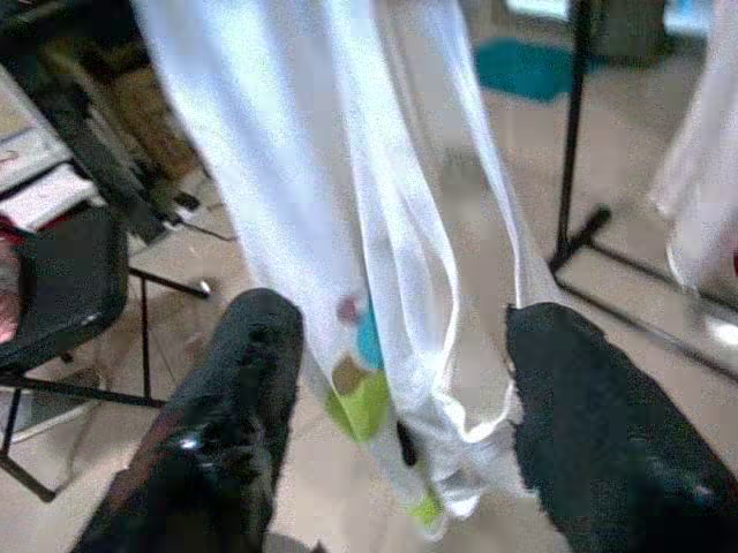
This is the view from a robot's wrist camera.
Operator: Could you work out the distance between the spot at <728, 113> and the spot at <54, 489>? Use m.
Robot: 1.443 m
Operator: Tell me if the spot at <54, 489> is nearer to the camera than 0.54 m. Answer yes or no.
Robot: no
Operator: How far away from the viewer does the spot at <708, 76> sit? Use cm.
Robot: 68.5 cm
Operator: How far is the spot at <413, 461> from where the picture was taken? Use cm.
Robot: 38.9 cm
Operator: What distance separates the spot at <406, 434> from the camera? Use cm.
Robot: 35.9 cm
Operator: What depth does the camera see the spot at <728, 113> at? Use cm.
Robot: 61.1 cm
